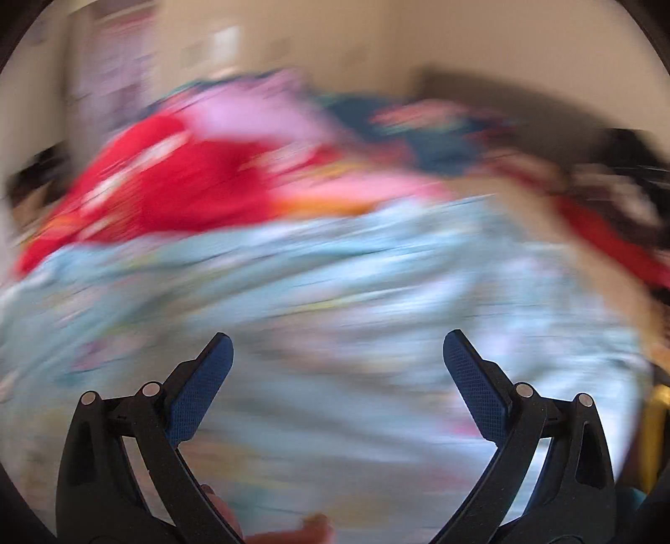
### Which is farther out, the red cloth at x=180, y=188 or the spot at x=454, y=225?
spot at x=454, y=225

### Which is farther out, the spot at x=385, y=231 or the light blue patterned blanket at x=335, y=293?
spot at x=385, y=231

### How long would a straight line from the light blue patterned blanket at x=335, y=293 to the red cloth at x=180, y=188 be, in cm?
27.1

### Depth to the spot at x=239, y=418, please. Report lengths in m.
0.163

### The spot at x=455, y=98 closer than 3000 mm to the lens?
Yes.

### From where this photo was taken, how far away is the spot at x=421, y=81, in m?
1.705

